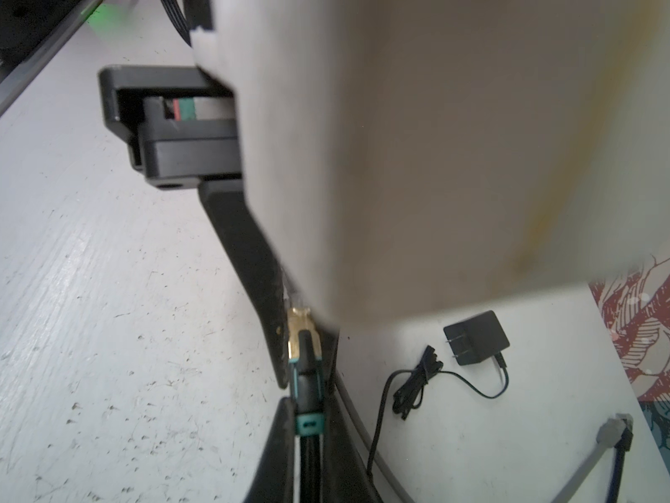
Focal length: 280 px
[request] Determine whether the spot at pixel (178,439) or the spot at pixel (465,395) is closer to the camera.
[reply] The spot at pixel (178,439).
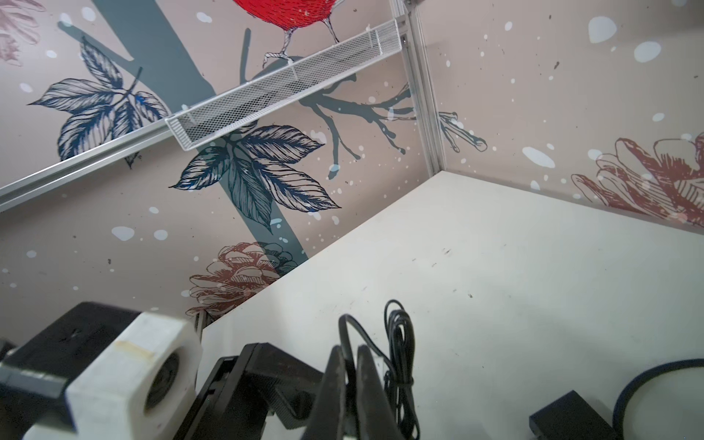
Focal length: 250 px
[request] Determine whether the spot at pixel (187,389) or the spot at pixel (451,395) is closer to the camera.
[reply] The spot at pixel (187,389).
